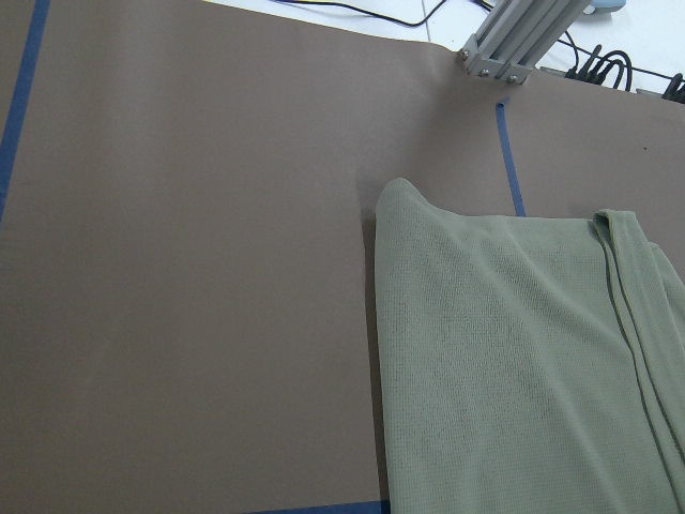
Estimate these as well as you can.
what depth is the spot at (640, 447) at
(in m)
0.384 meters
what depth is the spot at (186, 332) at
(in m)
0.315 meters
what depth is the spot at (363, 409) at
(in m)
0.332 meters
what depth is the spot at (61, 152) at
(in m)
0.336 meters
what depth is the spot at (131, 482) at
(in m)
0.275 meters
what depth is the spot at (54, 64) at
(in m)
0.359 meters
